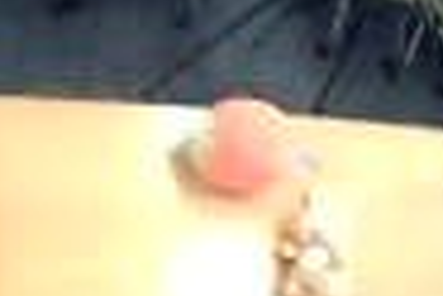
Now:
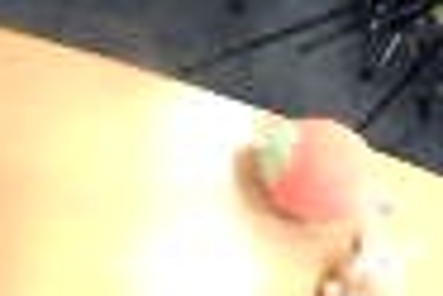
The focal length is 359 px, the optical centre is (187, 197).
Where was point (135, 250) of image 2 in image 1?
[95, 251]
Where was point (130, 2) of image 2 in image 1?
[82, 44]
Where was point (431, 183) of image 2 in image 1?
[380, 133]
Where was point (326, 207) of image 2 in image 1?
[257, 175]
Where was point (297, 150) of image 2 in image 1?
[216, 131]
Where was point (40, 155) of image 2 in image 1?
[0, 190]
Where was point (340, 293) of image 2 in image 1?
[296, 252]
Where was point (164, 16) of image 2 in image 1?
[116, 49]
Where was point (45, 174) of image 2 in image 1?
[7, 205]
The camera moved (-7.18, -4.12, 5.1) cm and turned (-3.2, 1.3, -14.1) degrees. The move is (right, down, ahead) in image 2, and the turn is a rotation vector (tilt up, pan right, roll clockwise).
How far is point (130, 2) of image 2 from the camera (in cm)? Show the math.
Match in image 1: (82, 44)
Lens distortion: too large to triangulate
Estimated depth ~ 116.5 cm
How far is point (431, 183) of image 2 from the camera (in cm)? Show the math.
Match in image 1: (380, 133)
Lens distortion: too large to triangulate
Estimated depth ~ 59.2 cm
